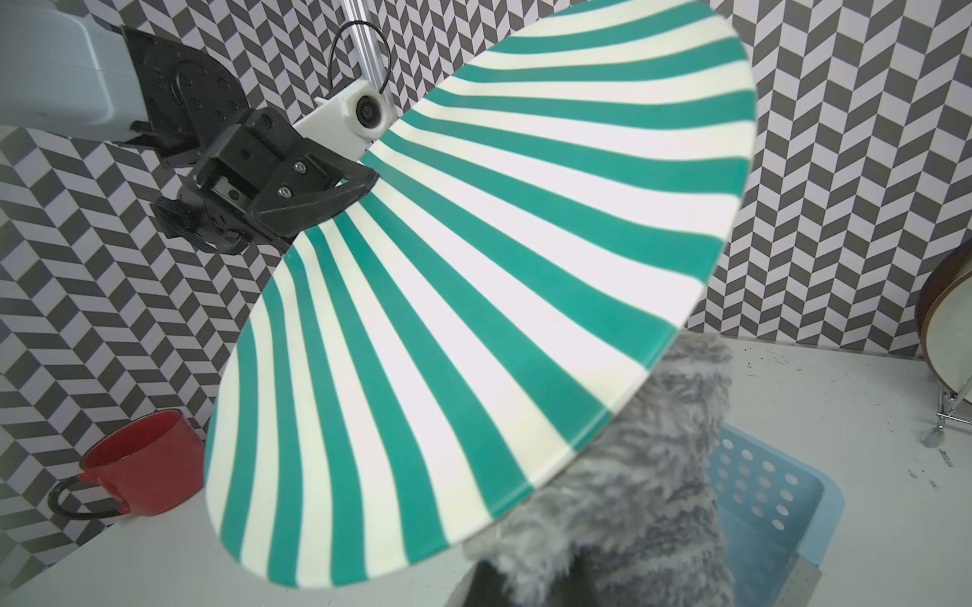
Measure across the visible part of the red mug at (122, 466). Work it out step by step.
Real size ≈ 11.4 cm
Edges: (107, 436), (147, 516)
Size in pixels = √((147 − 107)² + (516 − 436)²) = 89 px
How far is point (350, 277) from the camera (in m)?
0.155
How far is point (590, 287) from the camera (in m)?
0.078
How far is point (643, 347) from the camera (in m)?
0.069
